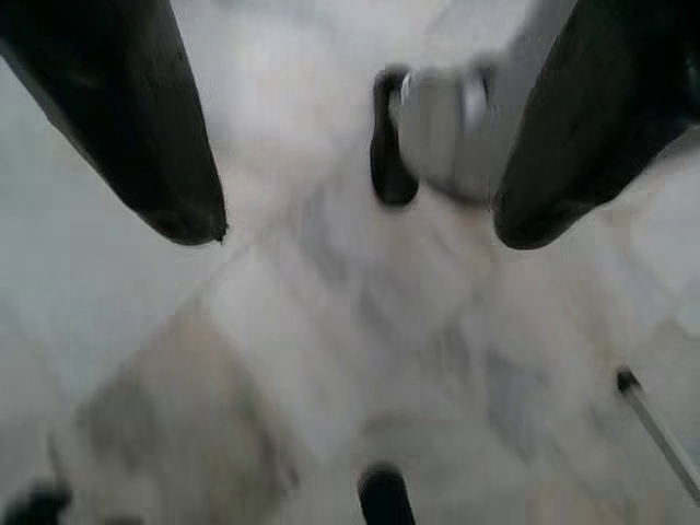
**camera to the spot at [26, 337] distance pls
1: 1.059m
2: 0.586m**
2

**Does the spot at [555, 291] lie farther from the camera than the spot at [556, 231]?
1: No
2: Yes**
2

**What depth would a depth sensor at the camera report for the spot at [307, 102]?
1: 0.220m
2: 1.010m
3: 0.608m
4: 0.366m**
3

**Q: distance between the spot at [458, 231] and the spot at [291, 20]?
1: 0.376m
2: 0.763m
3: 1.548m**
1

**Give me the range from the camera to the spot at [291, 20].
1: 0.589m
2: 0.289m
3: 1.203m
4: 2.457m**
1

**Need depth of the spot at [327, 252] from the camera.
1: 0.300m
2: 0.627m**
2

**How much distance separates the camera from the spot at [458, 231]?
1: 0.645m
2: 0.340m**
1

